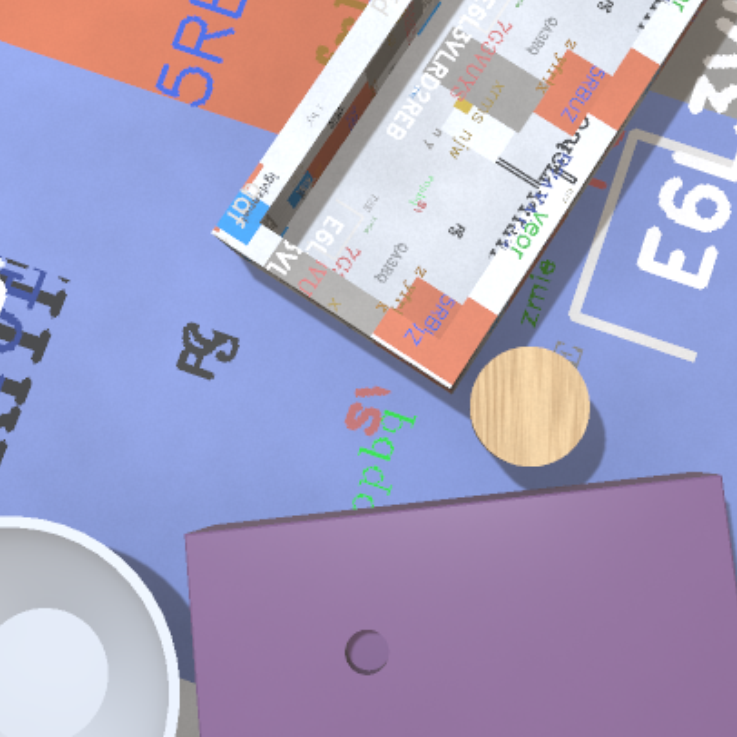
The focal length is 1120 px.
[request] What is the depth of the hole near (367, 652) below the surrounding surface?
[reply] 0.6 cm
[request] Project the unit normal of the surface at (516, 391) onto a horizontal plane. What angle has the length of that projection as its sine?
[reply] 0°
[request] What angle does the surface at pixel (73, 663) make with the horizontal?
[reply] 0°
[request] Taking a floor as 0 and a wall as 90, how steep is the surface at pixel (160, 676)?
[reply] 54°
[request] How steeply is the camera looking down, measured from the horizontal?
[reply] 84°
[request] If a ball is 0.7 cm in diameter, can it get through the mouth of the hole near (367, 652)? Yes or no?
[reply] yes
